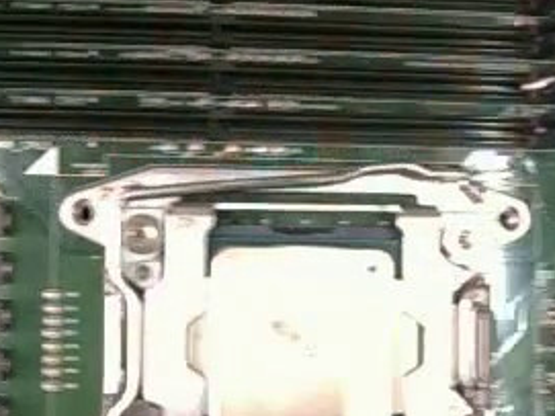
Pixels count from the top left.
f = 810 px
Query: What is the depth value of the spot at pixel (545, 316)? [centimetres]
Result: approximately 19.0 cm
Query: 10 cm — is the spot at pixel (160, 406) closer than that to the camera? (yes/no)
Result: no
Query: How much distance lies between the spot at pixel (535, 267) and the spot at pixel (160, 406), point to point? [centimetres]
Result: approximately 9.1 cm
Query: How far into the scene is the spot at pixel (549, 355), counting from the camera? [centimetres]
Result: approximately 19.0 cm
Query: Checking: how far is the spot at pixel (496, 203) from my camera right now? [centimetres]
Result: approximately 18.9 cm
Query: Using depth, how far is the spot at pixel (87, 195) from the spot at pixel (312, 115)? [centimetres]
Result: approximately 5.3 cm
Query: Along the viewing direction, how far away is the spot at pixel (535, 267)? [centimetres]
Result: approximately 19.0 cm
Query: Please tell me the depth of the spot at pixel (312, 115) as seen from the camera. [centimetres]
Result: approximately 18.3 cm
